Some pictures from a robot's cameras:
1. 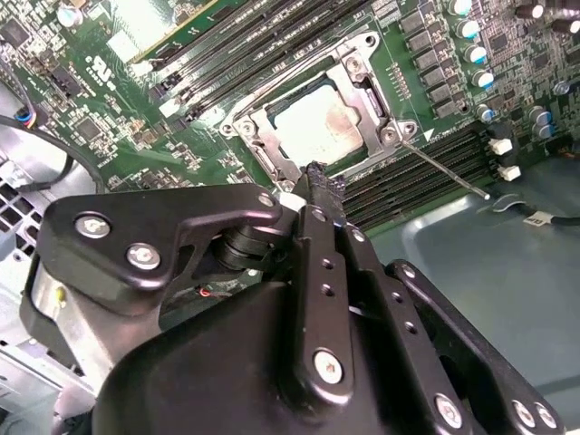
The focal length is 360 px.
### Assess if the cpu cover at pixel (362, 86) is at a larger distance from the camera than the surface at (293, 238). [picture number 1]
yep

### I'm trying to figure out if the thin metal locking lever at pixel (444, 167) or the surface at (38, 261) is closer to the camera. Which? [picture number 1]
surface at (38, 261)

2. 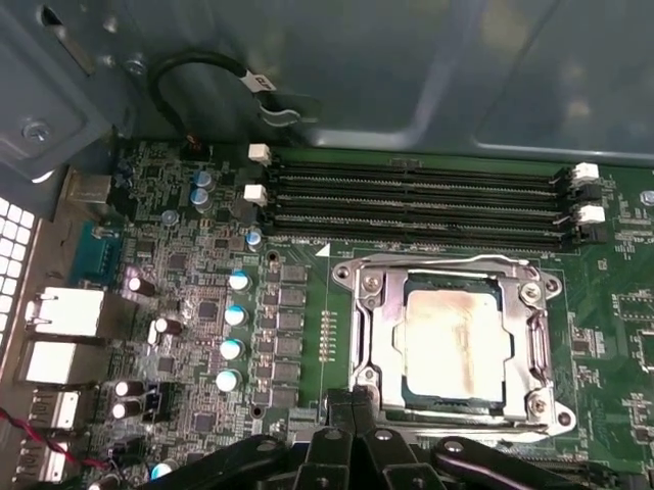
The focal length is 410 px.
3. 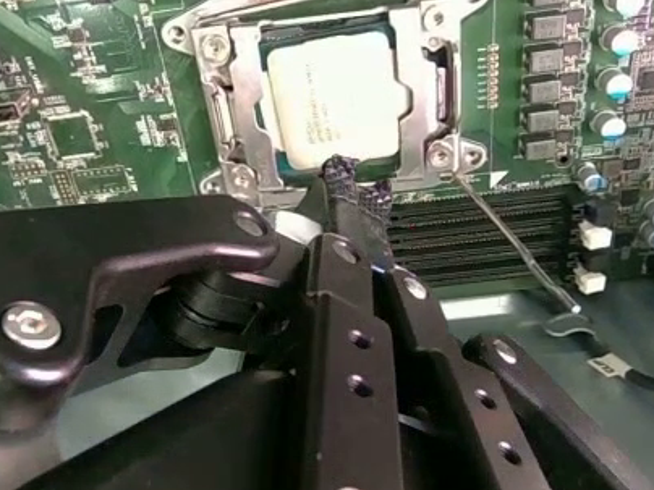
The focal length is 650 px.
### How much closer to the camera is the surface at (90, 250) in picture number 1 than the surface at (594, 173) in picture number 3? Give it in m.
0.161

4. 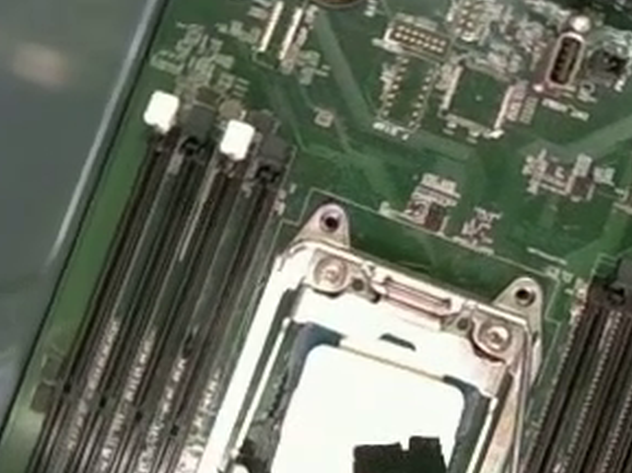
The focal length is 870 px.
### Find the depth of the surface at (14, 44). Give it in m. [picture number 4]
0.159

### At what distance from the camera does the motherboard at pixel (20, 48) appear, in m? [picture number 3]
0.205

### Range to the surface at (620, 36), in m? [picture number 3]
0.201

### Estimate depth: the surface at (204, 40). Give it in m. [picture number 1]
0.186

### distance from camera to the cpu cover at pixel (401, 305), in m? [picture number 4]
0.230

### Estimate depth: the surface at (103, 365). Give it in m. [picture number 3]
0.093

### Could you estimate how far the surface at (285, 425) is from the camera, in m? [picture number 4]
0.230

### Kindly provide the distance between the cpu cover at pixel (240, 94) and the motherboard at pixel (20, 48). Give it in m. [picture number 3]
0.074

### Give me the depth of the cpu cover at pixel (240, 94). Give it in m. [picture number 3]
0.209

